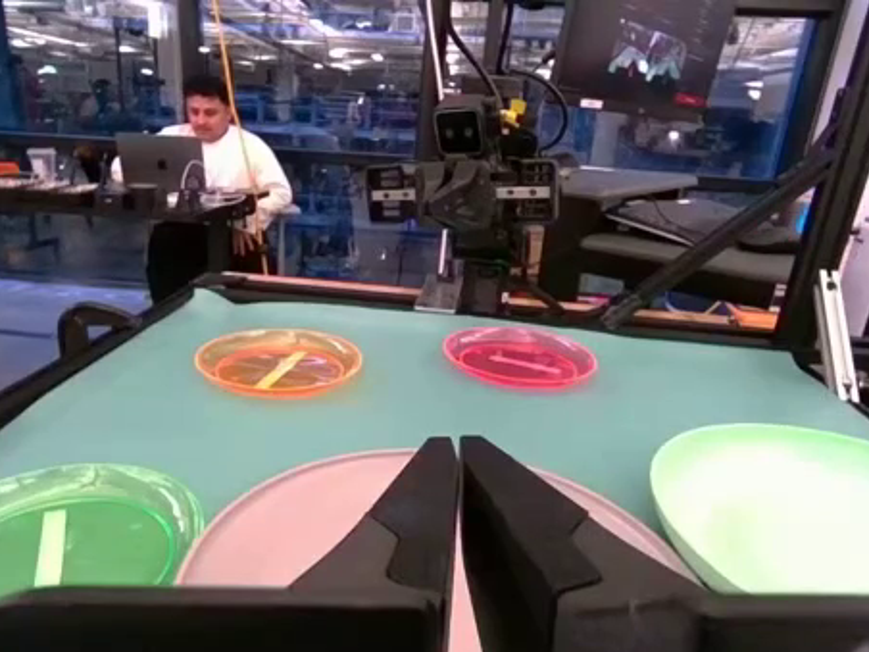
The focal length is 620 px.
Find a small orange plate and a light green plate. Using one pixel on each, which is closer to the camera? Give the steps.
Small orange plate: at (275, 364), depth ≈ 61.0 cm
Light green plate: at (804, 510), depth ≈ 42.3 cm
Depths: 42.3 < 61.0
Answer: light green plate
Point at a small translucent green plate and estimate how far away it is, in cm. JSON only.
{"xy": [87, 526], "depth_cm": 36.7}
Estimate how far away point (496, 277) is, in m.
0.740
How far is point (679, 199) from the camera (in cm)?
130.8
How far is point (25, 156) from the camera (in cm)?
236.0
